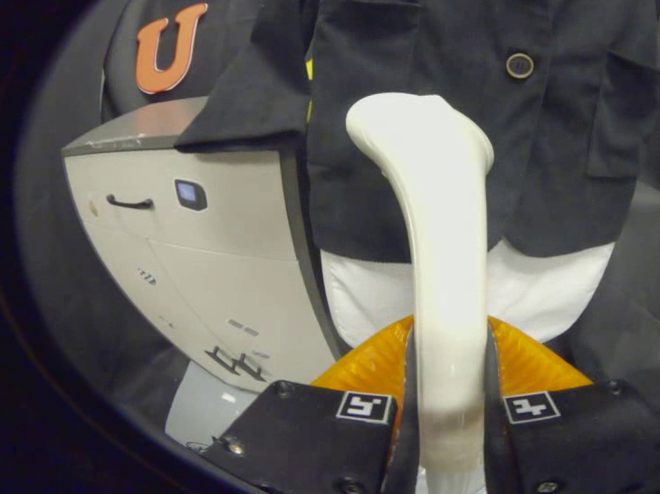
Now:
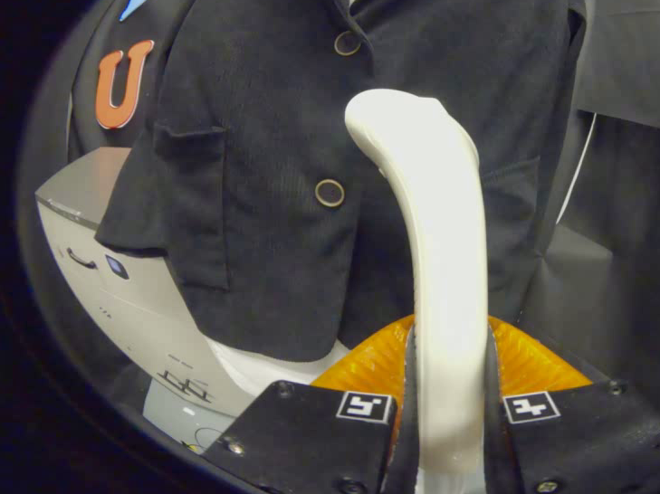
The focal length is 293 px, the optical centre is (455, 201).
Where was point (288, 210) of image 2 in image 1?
[479, 82]
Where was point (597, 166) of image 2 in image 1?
[657, 117]
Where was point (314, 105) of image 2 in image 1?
[503, 2]
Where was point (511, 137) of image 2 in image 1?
[637, 53]
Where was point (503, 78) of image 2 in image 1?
[625, 11]
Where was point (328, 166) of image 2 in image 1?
[519, 47]
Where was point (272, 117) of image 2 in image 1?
[467, 3]
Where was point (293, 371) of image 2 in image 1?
hidden
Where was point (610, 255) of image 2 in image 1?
out of view
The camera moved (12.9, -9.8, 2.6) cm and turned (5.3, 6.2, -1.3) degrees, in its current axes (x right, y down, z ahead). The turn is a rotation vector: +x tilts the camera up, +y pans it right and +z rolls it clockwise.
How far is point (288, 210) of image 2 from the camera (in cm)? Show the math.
Same point in image 1: (479, 82)
Lens distortion: too large to triangulate
Depth by eye ≈ 20.3 cm
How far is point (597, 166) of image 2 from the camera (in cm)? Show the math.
Same point in image 1: (657, 117)
Lens distortion: too large to triangulate
Depth by eye ≈ 77.8 cm
